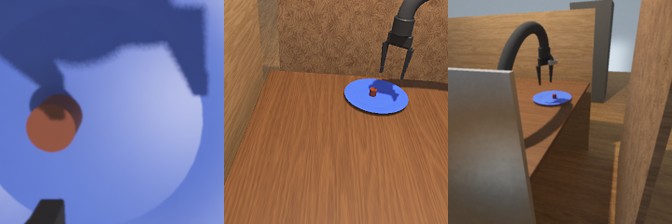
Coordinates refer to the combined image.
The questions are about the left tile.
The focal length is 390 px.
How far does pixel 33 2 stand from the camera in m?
0.24

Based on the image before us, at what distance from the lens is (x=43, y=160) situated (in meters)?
0.27

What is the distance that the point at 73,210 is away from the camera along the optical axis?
0.912ft

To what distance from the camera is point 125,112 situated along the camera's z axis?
25.7 centimetres

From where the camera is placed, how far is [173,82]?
0.25m

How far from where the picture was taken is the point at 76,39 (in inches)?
9.72

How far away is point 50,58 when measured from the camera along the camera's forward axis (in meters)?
0.25

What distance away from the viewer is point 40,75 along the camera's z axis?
255mm
